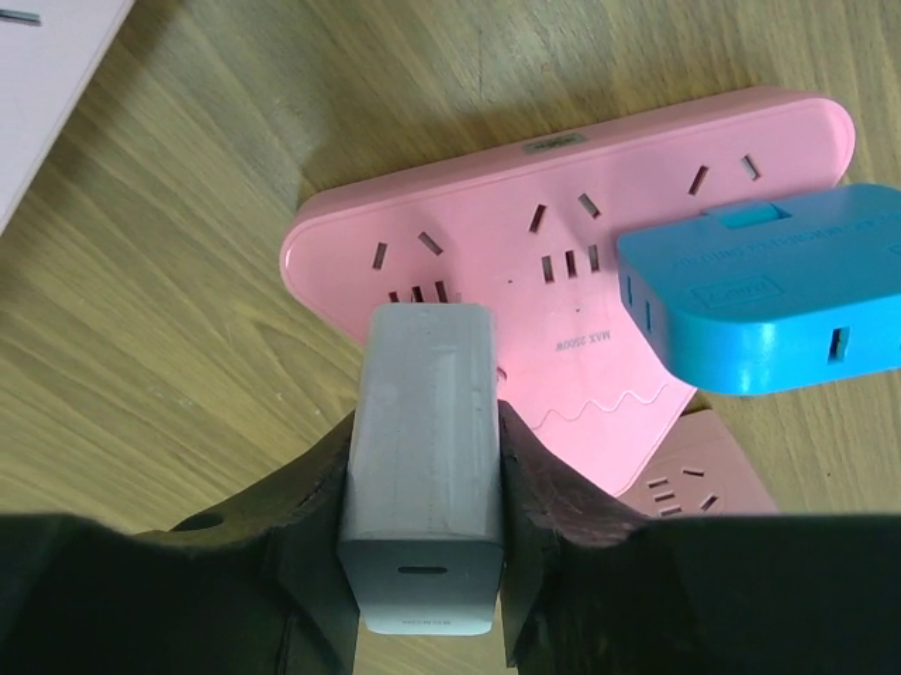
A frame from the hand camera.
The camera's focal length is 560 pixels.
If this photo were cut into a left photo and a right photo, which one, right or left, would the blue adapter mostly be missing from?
left
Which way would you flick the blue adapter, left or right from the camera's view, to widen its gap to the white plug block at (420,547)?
right
